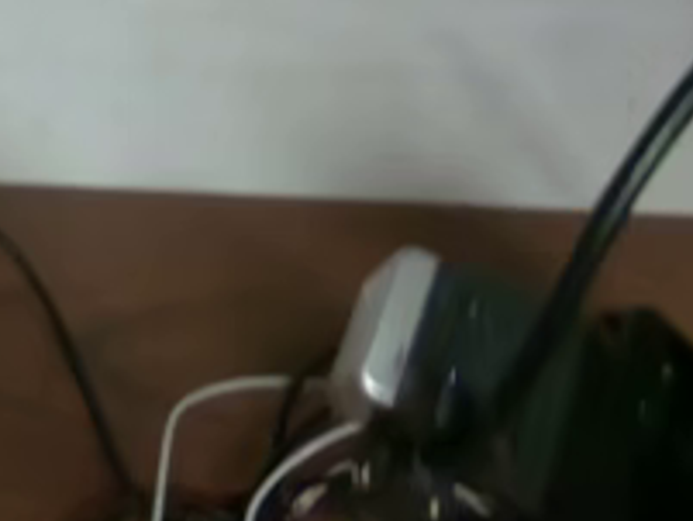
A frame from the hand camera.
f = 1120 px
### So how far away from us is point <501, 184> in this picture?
62.2 cm

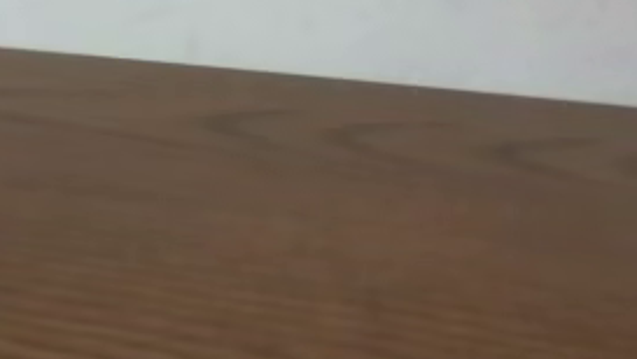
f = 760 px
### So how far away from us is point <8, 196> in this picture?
42.2 cm

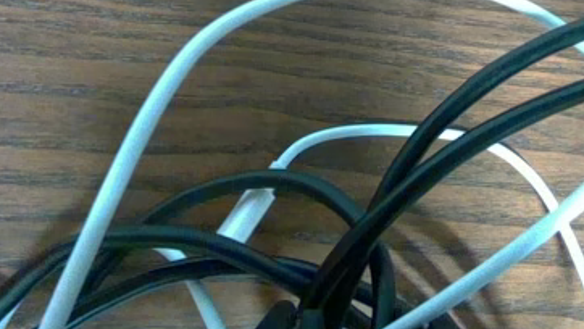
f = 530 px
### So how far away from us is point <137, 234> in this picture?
12.4 cm

